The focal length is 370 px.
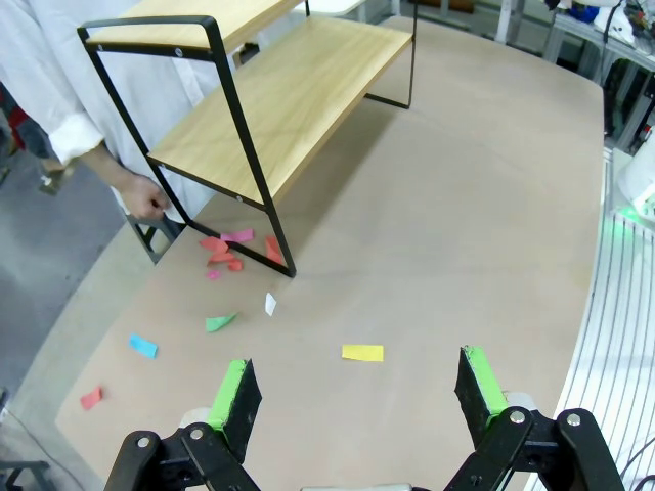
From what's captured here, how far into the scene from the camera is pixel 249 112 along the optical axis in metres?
0.448

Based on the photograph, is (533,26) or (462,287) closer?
(462,287)

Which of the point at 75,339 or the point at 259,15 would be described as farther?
the point at 75,339

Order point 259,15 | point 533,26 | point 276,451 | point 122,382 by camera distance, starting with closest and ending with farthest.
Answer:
point 259,15 < point 276,451 < point 122,382 < point 533,26

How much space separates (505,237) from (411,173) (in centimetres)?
18.0

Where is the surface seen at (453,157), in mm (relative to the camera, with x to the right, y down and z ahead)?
(207, -161, 595)

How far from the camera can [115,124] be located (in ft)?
1.922

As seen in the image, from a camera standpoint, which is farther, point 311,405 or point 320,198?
point 320,198

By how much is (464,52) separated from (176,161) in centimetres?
72.1

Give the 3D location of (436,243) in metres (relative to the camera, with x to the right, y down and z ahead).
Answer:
(0.148, -0.011, 0.514)

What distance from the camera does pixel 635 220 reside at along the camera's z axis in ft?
2.158

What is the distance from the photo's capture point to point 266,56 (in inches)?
20.34

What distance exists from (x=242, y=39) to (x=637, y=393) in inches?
31.12

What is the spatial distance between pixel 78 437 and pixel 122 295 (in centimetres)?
125.2

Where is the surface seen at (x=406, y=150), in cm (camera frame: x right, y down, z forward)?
(12.8, -17.2, 60.9)

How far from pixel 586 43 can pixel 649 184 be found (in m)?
1.766

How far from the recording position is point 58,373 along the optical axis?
133.2 cm

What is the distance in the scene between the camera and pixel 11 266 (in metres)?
1.649

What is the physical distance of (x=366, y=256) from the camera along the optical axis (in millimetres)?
513

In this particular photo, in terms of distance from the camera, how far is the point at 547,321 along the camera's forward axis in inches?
17.29

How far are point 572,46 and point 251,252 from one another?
303.5 centimetres

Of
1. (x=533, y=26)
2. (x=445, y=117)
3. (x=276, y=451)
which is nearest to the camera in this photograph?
(x=276, y=451)

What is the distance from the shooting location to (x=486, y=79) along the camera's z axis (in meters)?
0.710
